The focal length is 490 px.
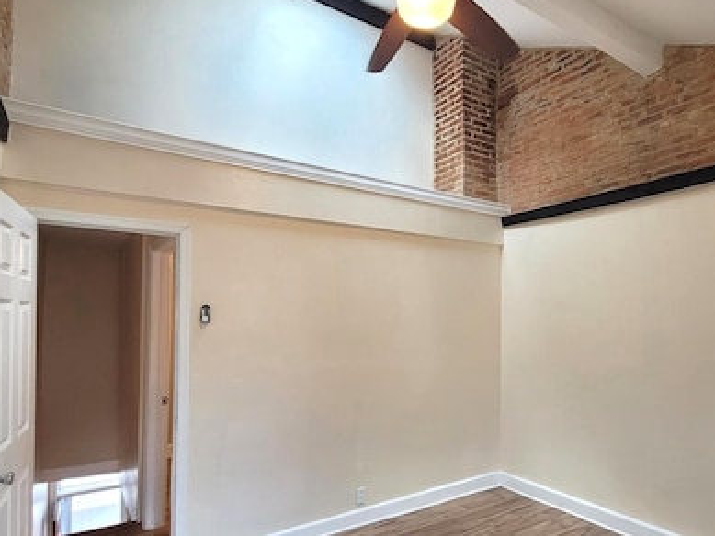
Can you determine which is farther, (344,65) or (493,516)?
(344,65)

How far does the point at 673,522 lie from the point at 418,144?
3.81 m

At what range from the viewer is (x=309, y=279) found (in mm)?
3573

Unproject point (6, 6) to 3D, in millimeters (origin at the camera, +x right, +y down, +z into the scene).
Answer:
(-1980, -1479, 3110)

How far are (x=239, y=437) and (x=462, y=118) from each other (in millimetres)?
3473

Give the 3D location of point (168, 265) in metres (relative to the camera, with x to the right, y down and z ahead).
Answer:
(-1.48, 0.00, 4.04)

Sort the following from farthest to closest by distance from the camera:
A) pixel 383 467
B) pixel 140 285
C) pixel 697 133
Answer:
pixel 140 285
pixel 383 467
pixel 697 133

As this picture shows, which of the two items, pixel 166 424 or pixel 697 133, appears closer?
pixel 697 133

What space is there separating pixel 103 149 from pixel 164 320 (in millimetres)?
1546

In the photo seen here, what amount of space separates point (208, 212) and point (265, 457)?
1.69 m

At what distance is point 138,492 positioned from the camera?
3976 mm

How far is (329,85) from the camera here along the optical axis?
4.34 metres

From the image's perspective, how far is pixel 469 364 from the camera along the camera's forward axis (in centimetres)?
431

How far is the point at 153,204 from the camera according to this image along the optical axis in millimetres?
3104

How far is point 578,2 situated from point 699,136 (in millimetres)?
1289

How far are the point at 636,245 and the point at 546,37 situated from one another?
2.02m

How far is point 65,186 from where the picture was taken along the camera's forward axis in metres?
2.88

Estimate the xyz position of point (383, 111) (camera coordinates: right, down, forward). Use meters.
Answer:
(0.27, -1.44, 4.60)

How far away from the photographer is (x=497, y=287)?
454cm

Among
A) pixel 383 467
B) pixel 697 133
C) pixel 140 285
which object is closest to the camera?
pixel 697 133

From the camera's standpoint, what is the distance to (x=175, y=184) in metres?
3.13

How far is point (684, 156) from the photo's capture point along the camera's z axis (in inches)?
129

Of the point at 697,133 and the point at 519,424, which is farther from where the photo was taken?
the point at 519,424
